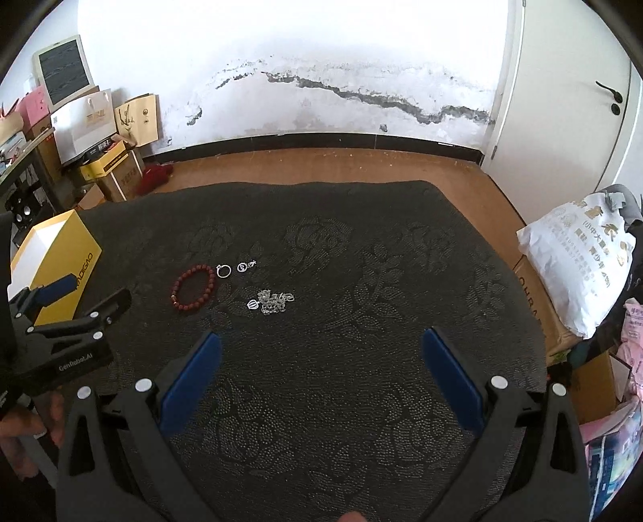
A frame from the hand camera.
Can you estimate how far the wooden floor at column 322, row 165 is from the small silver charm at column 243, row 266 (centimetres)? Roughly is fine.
about 116 cm

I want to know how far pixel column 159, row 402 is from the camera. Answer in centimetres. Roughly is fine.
about 6 cm

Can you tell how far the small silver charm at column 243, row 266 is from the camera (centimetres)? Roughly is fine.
about 31 cm

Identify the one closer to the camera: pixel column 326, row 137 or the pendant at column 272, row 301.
the pendant at column 272, row 301

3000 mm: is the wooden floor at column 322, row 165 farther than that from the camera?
no

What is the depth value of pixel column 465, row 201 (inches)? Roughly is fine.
about 45 in

